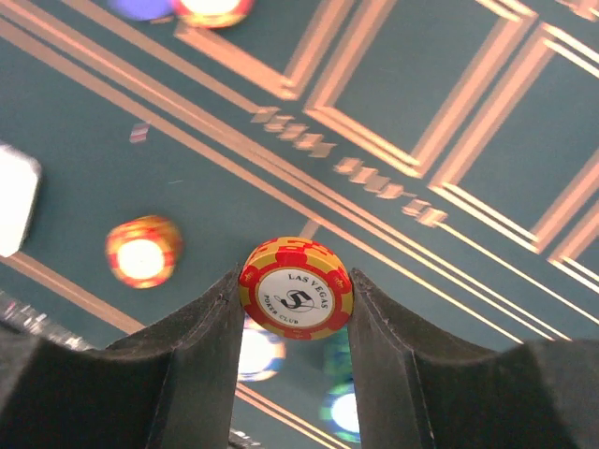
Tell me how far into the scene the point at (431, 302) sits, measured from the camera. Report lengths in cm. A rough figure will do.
25 cm
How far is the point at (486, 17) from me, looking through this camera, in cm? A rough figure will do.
20 cm
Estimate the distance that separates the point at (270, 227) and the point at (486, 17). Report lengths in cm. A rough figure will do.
18 cm
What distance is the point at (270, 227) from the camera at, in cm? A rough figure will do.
25 cm
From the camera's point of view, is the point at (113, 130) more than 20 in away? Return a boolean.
false
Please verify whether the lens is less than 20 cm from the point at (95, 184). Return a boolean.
false
